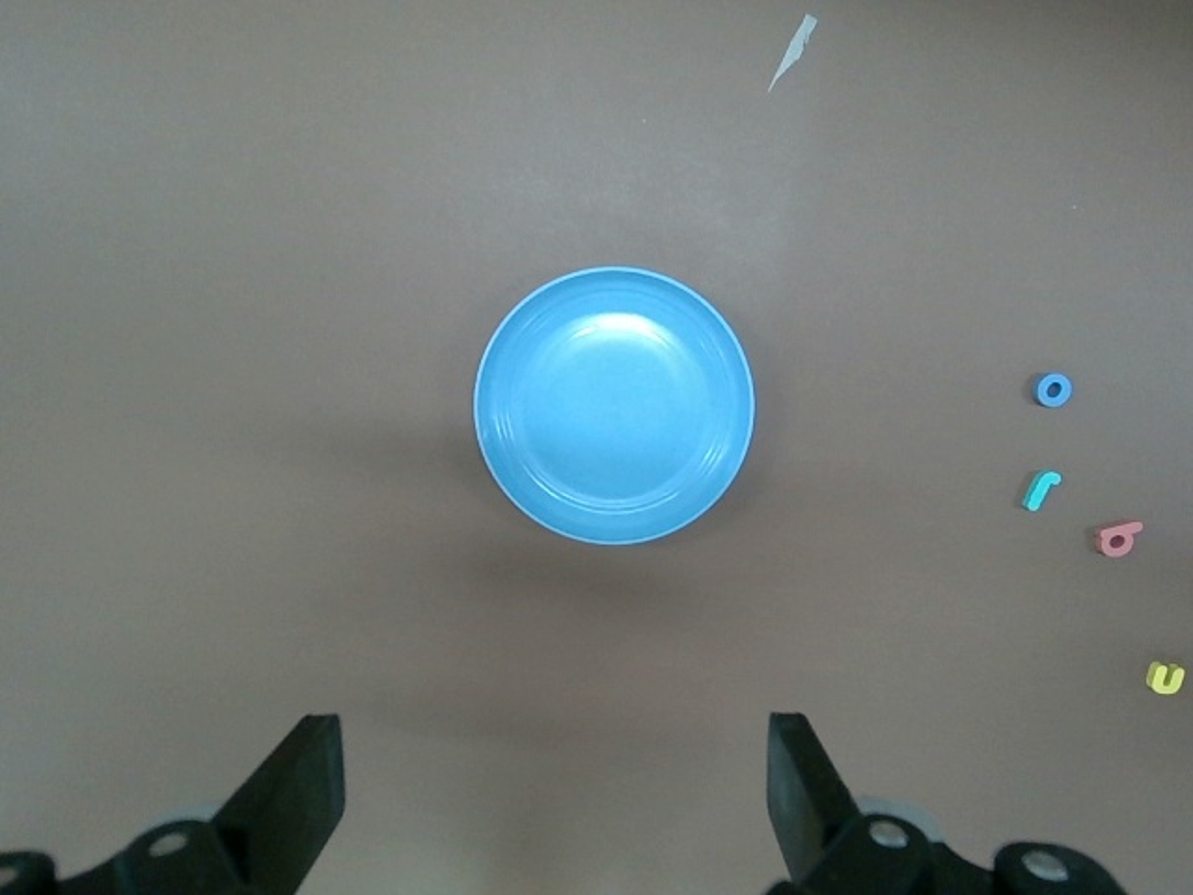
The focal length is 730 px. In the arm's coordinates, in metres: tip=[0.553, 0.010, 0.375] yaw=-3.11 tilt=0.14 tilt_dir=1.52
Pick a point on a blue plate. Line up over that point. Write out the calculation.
Blue plate: at (616, 405)
Going straight down, the gripper lands at: (593, 426)
Error right in the picture ≈ 0.017 m
Error up in the picture ≈ 0.014 m
Picture right, in the arm's axes = (cos(yaw), sin(yaw)) = (cos(-3.11), sin(-3.11)) = (-1.000, -0.032)
Picture up, in the arm's axes = (-sin(yaw), cos(yaw)) = (0.032, -1.000)
Move = error right × picture right + error up × picture up = 0.017 × (-1.000, -0.032) + 0.014 × (0.032, -1.000) = (-0.017, -0.015) m
Target = tip + move = (0.553, 0.010) + (-0.017, -0.015) = (0.536, -0.005) m
Distance to move = √((-0.017)² + (-0.015)²) = 0.023 m
Lined up already (within 0.02 m)? 0.023 ≥ 0.02, so no
